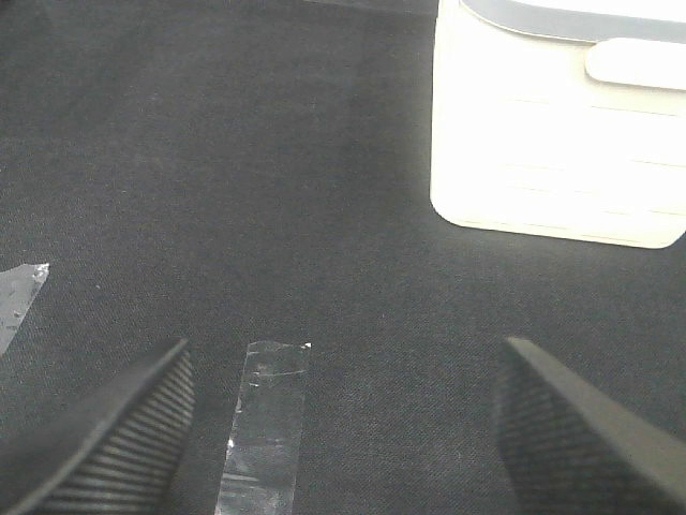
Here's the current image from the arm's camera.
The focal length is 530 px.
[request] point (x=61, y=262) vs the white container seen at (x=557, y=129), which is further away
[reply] That would be point (x=61, y=262).
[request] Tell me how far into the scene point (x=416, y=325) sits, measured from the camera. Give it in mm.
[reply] Maybe 400 millimeters.
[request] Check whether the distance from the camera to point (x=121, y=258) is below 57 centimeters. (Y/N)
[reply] Y
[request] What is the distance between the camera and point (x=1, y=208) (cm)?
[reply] Close to 45.3 centimeters.
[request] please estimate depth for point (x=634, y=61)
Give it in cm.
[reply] Its depth is about 30.9 centimeters.
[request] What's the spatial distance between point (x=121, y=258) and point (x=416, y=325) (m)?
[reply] It's about 0.236 meters.
